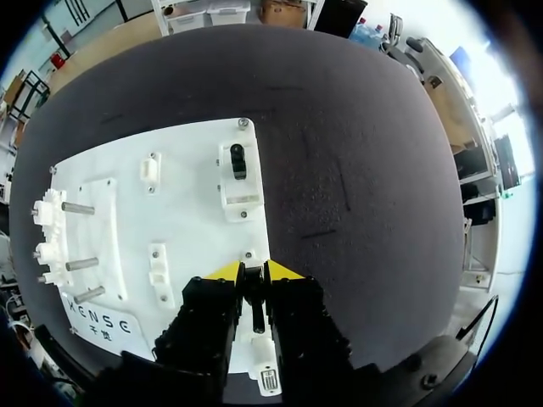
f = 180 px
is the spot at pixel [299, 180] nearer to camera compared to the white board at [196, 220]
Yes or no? No
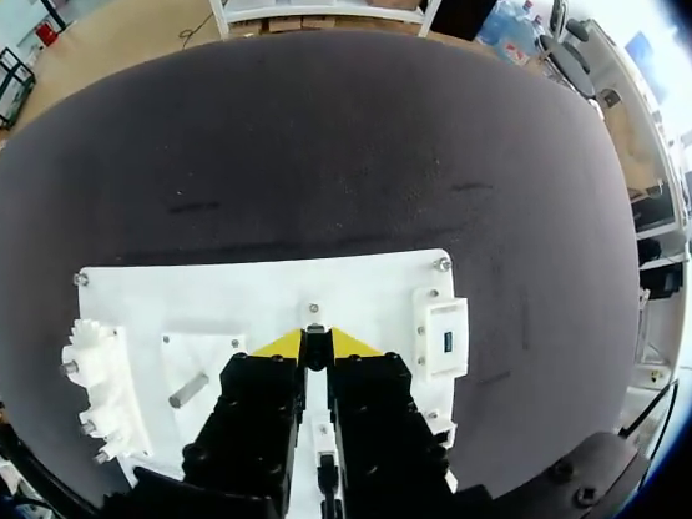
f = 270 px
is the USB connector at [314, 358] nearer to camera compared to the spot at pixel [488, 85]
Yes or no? Yes
